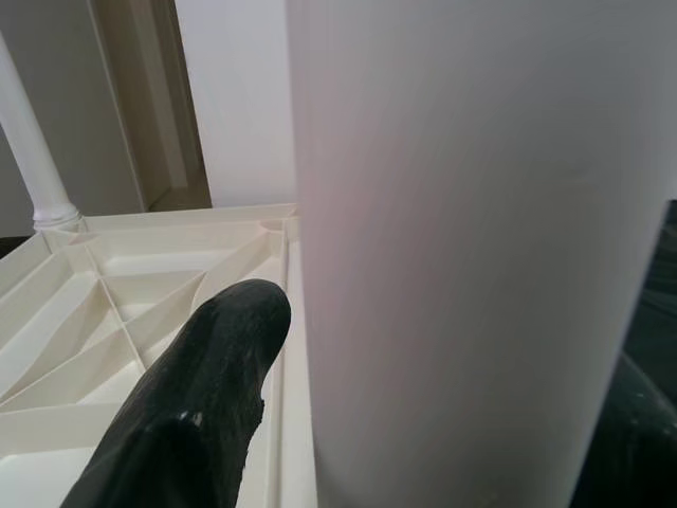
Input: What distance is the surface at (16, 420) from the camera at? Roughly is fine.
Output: Around 26 centimeters.
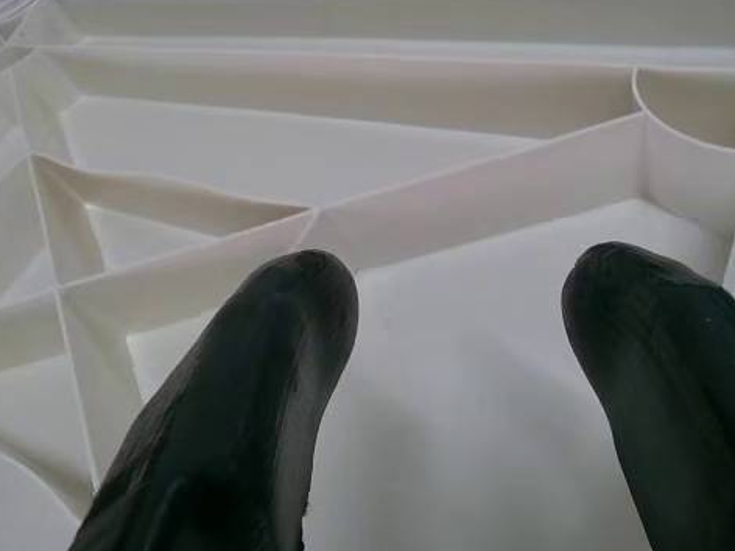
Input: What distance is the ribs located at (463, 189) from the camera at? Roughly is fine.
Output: Around 18 centimeters.
